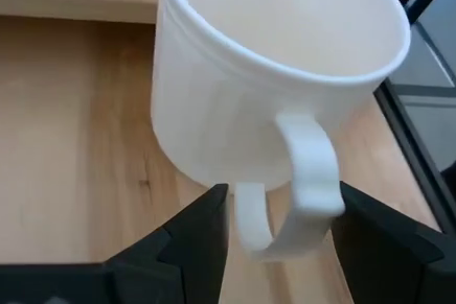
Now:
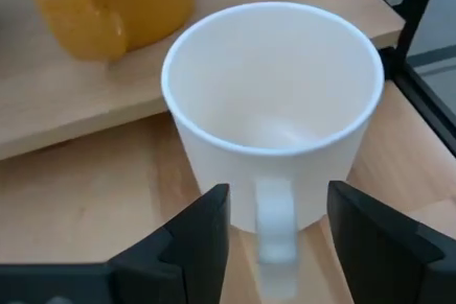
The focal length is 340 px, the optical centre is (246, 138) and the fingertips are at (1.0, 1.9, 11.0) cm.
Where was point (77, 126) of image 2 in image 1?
[6, 0]
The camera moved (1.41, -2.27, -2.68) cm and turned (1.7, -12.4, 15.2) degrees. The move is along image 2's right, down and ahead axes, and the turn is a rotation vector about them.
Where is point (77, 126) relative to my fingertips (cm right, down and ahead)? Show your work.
Same point in image 1: (6, 0)
Lens distortion: small
Corrected for the turn = (6, 0) rotated by (-1.7, 12.4, -15.2) degrees = (82, 77)
Disparity in y = 77 - 126 = -49 px
Pixels from centre = 77 - 138 = -61 px
Depth = (focal length · move down - pixels from centre · move ahead) / disparity = (340 · (-2.27) - (-61) · (-2.68)) / (-49) = (-771.8 - 163.48) / (-49) = -935.28 / (-49) = 19.1 cm
Right of the camera = (x - centre x) · depth / focal length = (77 - 246) · 19.1 / 340 = -9.5 cm
Down from the camera = (y - centre y) · depth / focal length = (126 - 138) · 19.1 / 340 = -0.7 cm
From the fingertips = (right, down, depth) - fingertips = (-9.5, -0.7, 19.1) - (1.0, 1.9, 11.0) = (-10.5, -2.6, 8.1) cm
Between the fingers? no
